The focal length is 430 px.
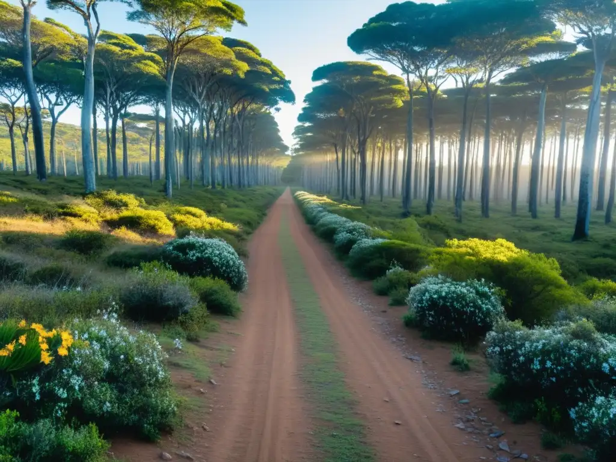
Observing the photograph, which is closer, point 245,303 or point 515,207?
point 245,303

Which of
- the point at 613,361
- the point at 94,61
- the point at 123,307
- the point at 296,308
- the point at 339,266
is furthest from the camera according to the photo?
the point at 94,61

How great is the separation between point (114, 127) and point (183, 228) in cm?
2725

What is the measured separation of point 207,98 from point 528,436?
41.9 meters

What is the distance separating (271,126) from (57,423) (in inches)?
2666

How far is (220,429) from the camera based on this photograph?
16.7ft

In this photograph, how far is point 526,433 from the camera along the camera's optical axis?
514cm

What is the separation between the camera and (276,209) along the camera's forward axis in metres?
42.6

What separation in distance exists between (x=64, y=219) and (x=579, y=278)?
58.8 feet

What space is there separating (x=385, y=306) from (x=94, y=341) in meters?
7.66

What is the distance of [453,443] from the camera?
504 centimetres

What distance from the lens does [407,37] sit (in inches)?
1072

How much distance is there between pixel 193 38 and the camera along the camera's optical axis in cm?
2772

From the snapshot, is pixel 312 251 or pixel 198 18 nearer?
pixel 312 251

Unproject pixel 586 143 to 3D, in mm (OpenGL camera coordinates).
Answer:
(15255, 4789, -23797)

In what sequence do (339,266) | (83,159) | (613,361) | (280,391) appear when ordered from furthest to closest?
(83,159)
(339,266)
(280,391)
(613,361)

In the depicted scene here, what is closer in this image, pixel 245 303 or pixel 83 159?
pixel 245 303

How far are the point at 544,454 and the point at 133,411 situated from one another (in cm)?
443

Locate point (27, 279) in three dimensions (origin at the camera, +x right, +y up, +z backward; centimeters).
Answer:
(-530, -92, -823)

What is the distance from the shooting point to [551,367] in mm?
5402

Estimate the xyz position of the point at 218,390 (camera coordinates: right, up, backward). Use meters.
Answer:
(-1.26, -2.23, -6.09)

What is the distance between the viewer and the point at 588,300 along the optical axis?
8.52 metres

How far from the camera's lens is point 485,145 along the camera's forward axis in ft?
105
